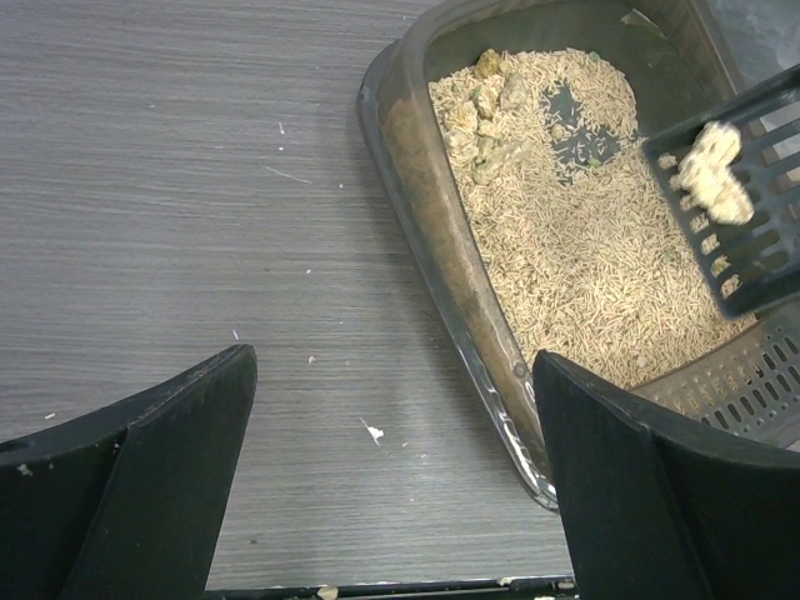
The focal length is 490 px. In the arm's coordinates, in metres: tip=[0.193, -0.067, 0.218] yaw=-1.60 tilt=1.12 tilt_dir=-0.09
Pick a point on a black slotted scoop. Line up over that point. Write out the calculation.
Black slotted scoop: pixel (754, 255)
Going straight down, the gripper lands at: (359, 392)
Gap right in the image ≈ 0.178 m
Gap up in the image ≈ 0.059 m
Image right, in the arm's axes = (cos(yaw), sin(yaw)) = (cos(-1.60), sin(-1.60)) = (-0.029, -1.000)
Image up, in the arm's axes = (-sin(yaw), cos(yaw)) = (1.000, -0.029)
Move = gap right × image right + gap up × image up = 0.178 × (-0.029, -1.000) + 0.059 × (1.000, -0.029) = (0.054, -0.180) m
New position = tip + move = (0.193, -0.067) + (0.054, -0.180) = (0.247, -0.247) m
Length of the move = √(0.054² + (-0.180)²) = 0.188 m
Lined up before the move (within 0.02 m)? 0.188 ≥ 0.02, so no
